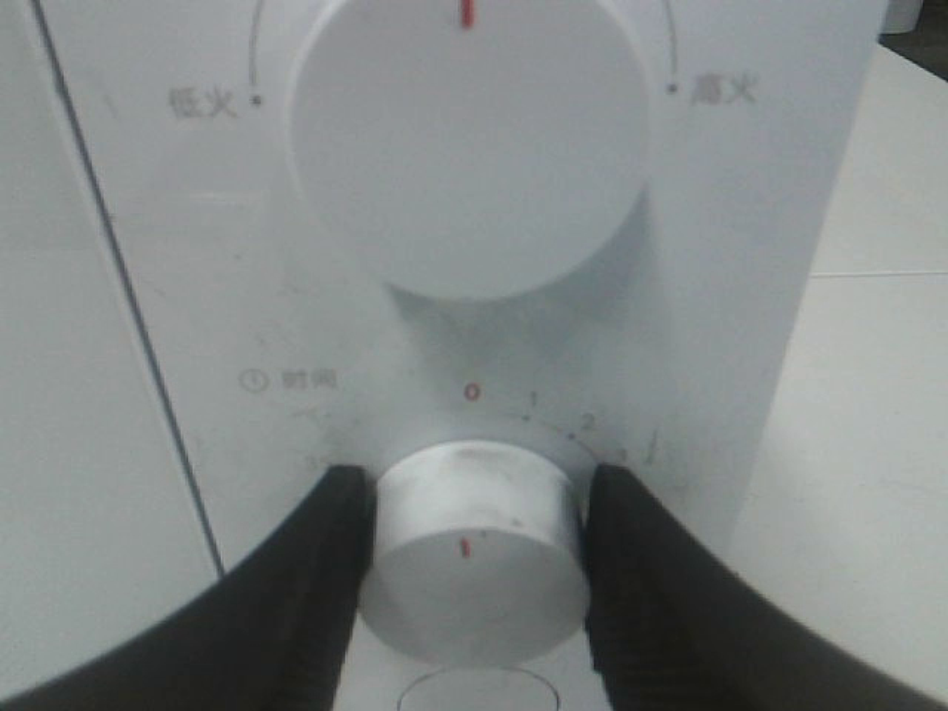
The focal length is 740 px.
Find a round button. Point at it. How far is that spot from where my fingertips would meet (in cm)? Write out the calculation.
Where the fingertips would meet: at (475, 521), depth: about 12.0 cm
Round button: at (468, 137), depth: about 7.3 cm
Forward = object depth - fingertip depth = 7.3 - 12.0 = -4.7 cm
Right of the fingertips: about -0.1 cm
Down from the fingertips: about -5.0 cm
Total distance = sqrt(forward^2 + right^2 + down^2) = sqrt((-4.7)^2 + (-0.1)^2 + (-5.0)^2) = 6.9 cm
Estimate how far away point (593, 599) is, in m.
0.108
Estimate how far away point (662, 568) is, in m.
0.088
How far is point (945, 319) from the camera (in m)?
0.365
